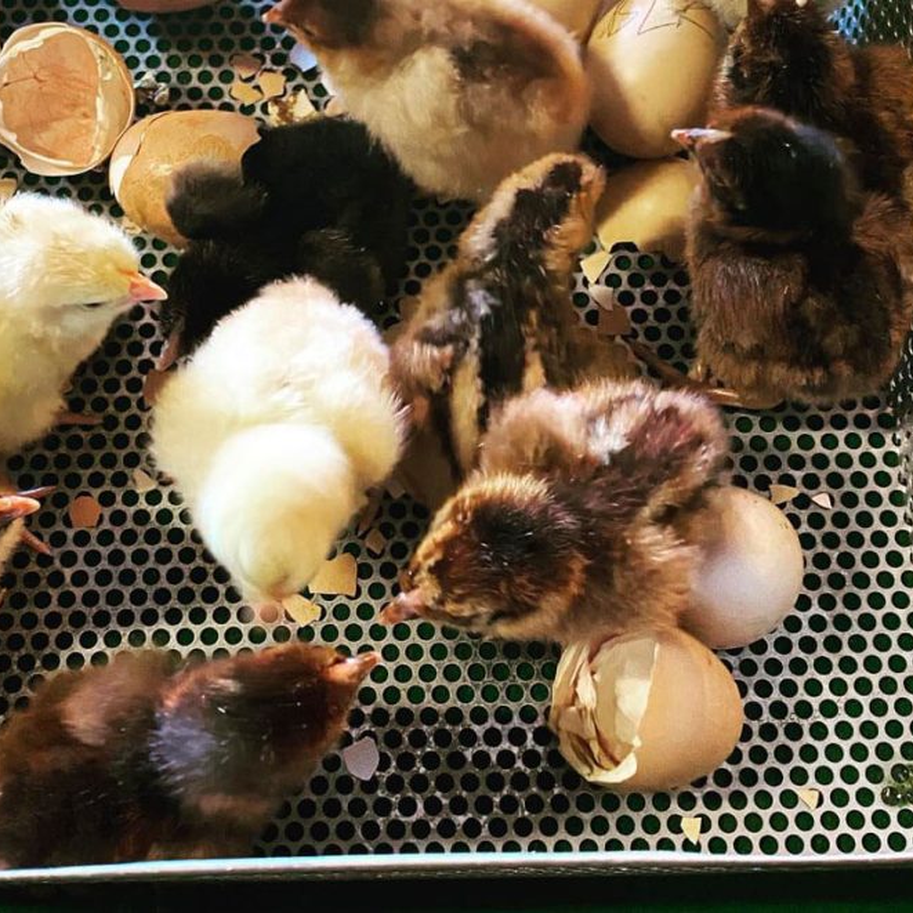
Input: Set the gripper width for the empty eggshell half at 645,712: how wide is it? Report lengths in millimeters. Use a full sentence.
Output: In reality, the empty eggshell half at 645,712 is 38 mm wide.
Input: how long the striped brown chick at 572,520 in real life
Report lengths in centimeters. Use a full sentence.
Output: The object referred to as the striped brown chick at 572,520 is roughly 9.1 cm long.
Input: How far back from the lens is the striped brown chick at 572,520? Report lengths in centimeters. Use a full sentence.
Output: The z-distance from the camera to the striped brown chick at 572,520 is 38.6 cm.
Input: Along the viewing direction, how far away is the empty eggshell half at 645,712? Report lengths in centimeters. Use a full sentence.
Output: The empty eggshell half at 645,712 is at a depth of 39.8 cm.
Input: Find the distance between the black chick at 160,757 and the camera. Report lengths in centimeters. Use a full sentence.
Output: The camera sees the black chick at 160,757 at a depth of 38.3 cm.
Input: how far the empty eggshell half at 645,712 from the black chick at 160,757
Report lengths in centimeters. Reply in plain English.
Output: Straight-line distance, the empty eggshell half at 645,712 to the black chick at 160,757: 11.5 cm.
